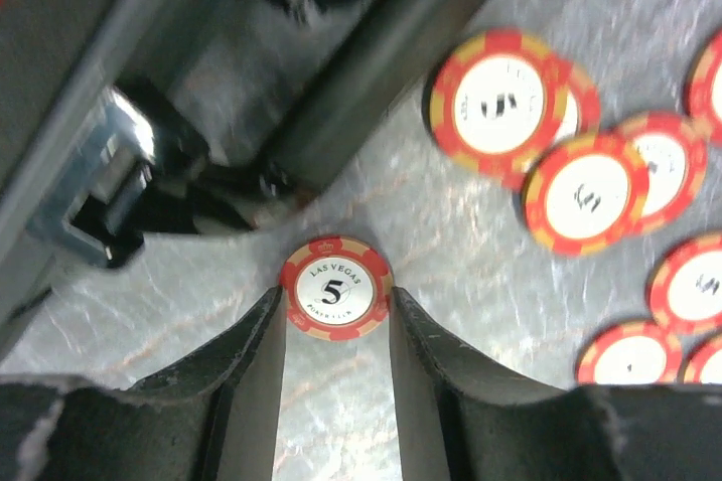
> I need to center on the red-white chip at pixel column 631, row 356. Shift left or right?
right
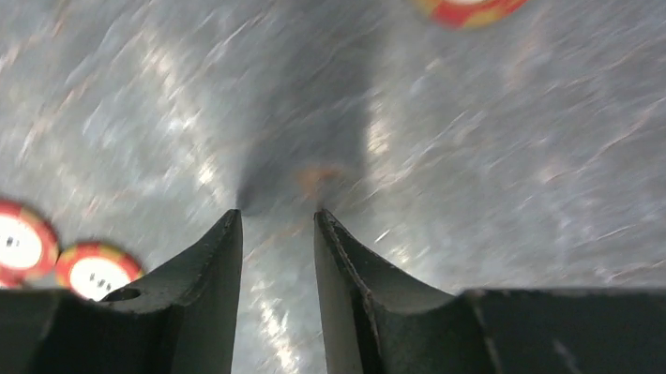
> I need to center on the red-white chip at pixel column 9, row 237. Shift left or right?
left
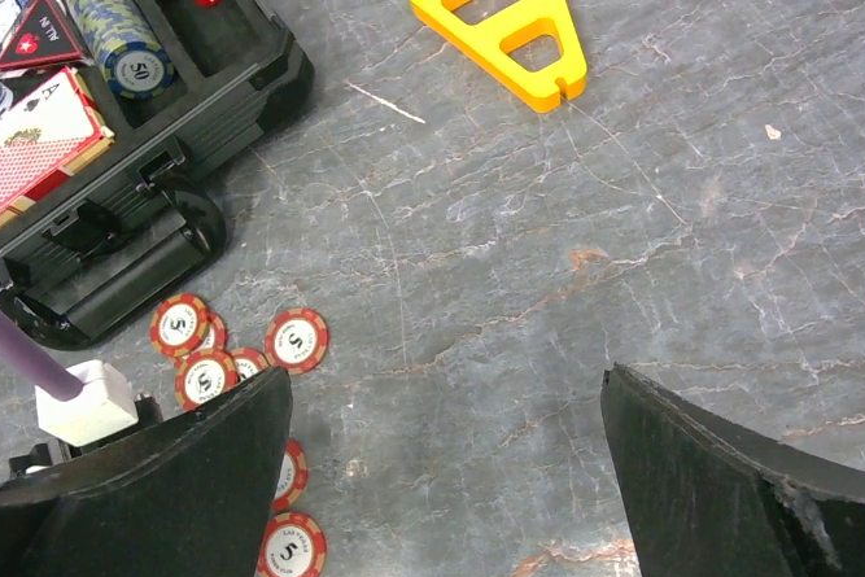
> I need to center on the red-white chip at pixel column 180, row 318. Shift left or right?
left
